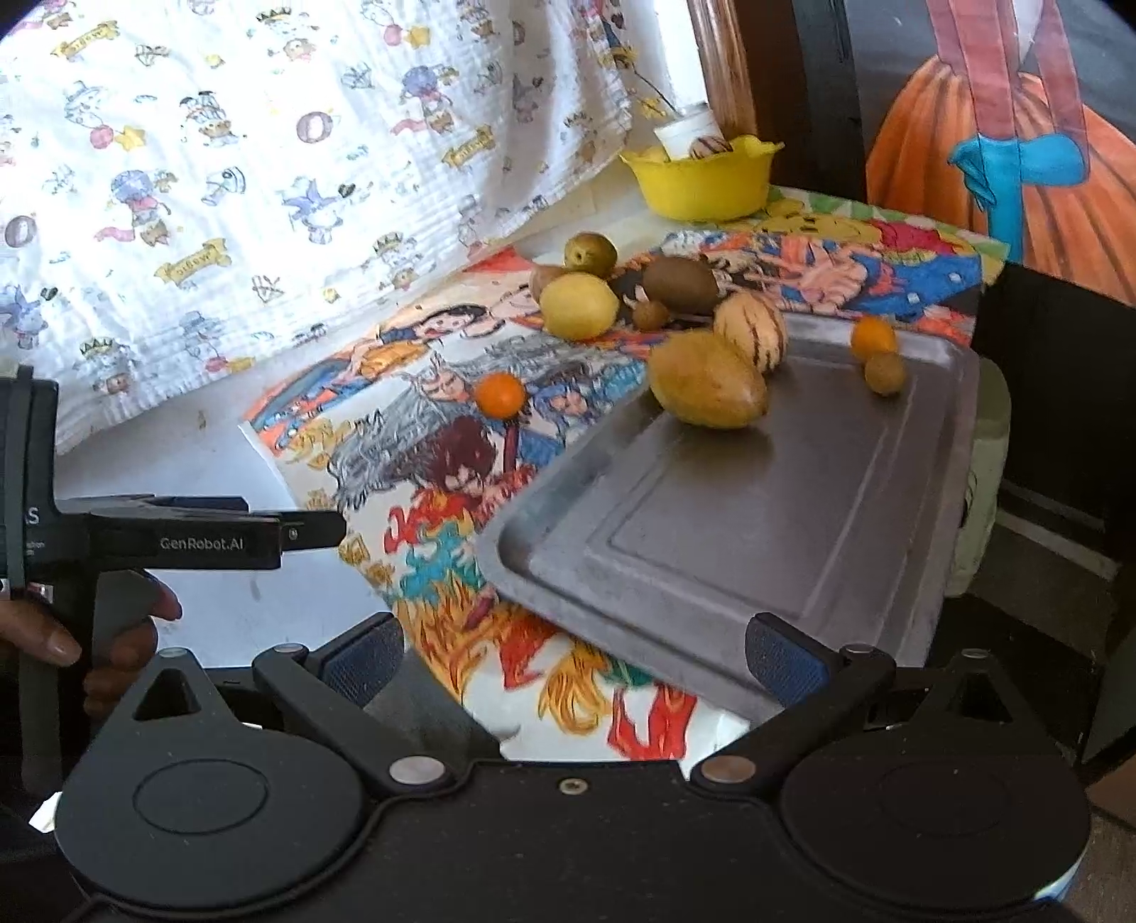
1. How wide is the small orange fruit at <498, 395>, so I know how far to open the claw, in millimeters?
Probably around 34 millimeters.
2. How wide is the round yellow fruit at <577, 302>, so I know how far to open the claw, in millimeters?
Probably around 62 millimeters.
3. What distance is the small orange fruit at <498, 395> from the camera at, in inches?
The depth is 13.4 inches.
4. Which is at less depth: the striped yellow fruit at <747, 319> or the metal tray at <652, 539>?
Pretty sure it's the metal tray.
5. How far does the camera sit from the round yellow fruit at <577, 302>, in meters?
Estimated at 0.392 meters.
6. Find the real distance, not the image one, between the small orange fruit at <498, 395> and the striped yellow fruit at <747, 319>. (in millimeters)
Straight line: 167 millimeters.
